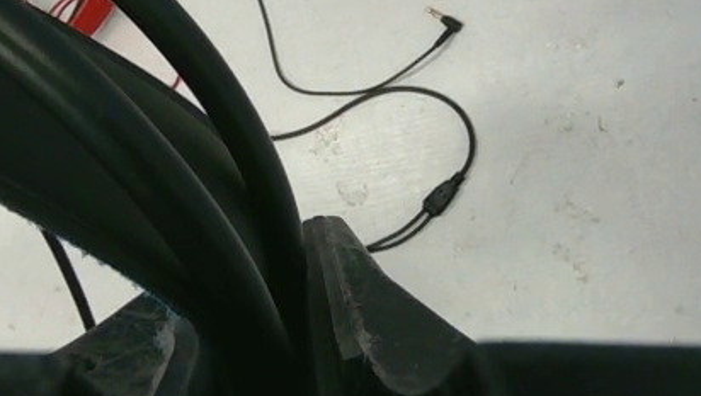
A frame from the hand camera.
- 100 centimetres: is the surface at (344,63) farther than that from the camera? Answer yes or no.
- no
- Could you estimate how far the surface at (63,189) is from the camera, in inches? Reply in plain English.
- Relative to the camera, the surface at (63,189) sits at a depth of 3.2 inches.
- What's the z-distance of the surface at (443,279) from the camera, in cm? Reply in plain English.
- The surface at (443,279) lies at roughly 52.1 centimetres from the camera.
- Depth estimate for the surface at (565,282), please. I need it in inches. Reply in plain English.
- The camera is separated from the surface at (565,282) by 19.3 inches.
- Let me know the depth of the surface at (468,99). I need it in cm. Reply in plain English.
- The surface at (468,99) appears at a camera distance of 50.8 centimetres.
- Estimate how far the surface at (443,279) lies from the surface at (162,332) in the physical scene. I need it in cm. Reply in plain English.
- The surface at (162,332) and the surface at (443,279) sit about 44.8 centimetres from each other.
